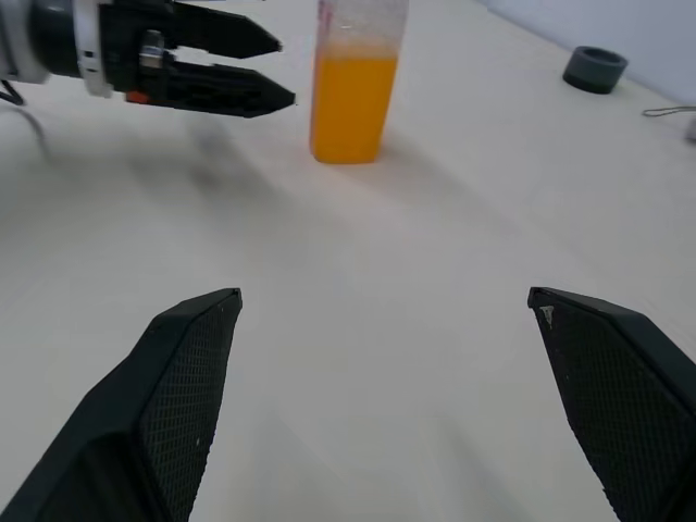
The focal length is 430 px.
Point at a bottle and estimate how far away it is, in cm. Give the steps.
Pixel: (355, 98)
Edges: (314, 78), (393, 84)
Span in pixels = sqrt((393 - 314)^2 + (84 - 78)^2) = 79 px
Physical span ≈ 5.6 cm
Depth = focal length * physical span / span in pixels = 430 * 5.6 / 79 = 30.5 cm
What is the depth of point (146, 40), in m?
0.239
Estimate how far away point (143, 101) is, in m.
0.258
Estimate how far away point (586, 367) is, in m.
0.080
